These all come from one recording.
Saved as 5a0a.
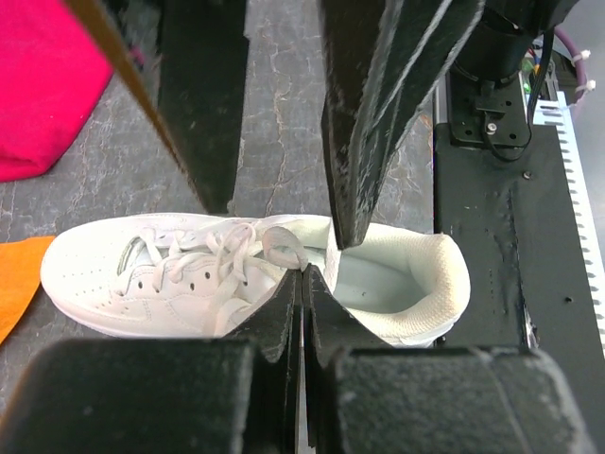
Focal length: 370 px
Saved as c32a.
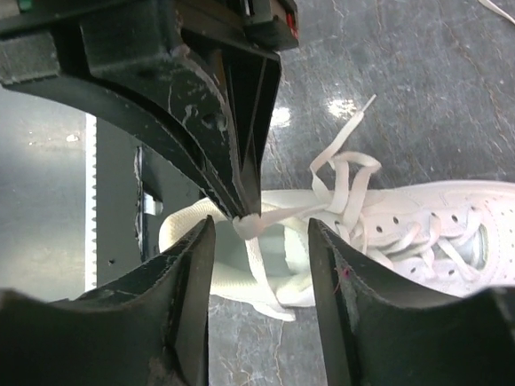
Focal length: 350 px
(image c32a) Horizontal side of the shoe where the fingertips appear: left
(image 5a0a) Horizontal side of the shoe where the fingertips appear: right
